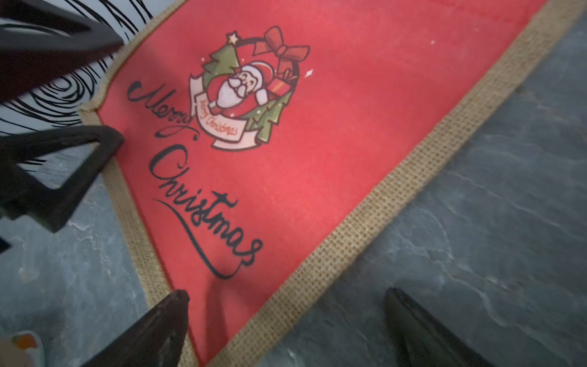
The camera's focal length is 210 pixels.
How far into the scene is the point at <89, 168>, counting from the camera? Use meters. It's 0.148 m away.
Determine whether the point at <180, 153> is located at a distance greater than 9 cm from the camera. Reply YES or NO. YES
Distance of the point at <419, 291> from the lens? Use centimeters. The point at <419, 291> sits about 9.5 cm away.
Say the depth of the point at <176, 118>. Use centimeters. Its depth is about 16.7 cm.
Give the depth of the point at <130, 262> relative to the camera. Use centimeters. Approximately 15.8 cm.
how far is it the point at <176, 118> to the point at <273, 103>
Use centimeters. The distance is about 8.6 cm.
